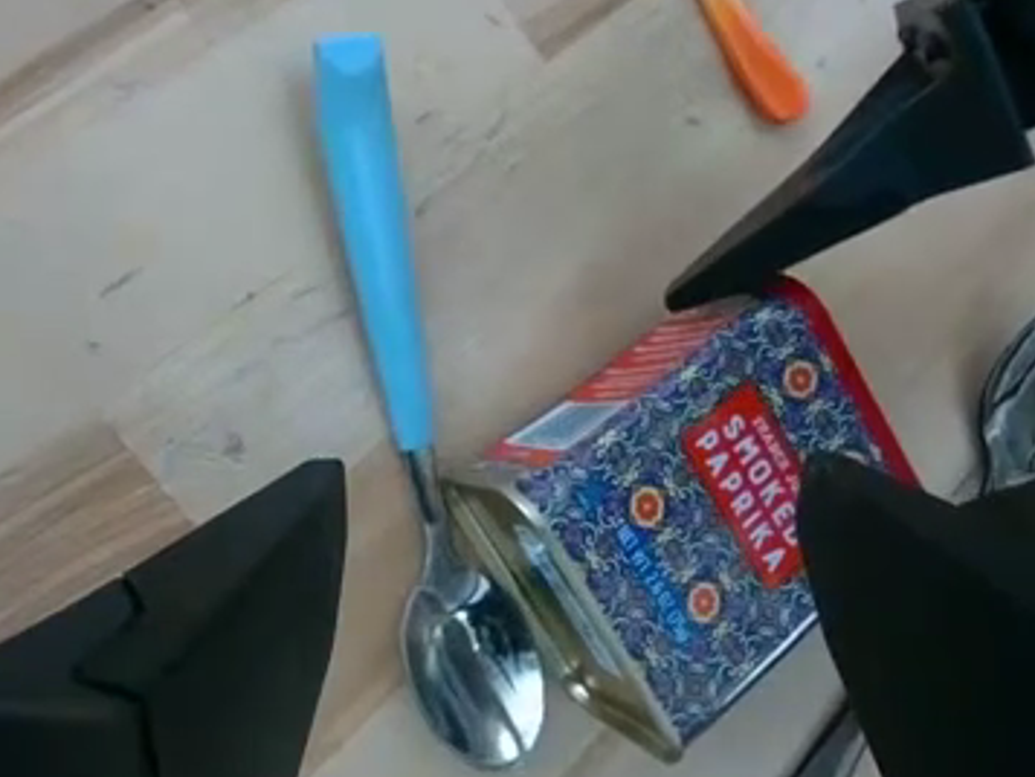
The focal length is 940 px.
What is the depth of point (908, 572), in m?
0.083
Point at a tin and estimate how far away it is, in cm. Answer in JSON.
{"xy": [630, 505], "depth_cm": 17.7}
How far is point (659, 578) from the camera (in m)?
0.178
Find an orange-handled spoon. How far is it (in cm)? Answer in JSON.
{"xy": [763, 73], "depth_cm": 24.8}
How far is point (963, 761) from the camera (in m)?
0.076
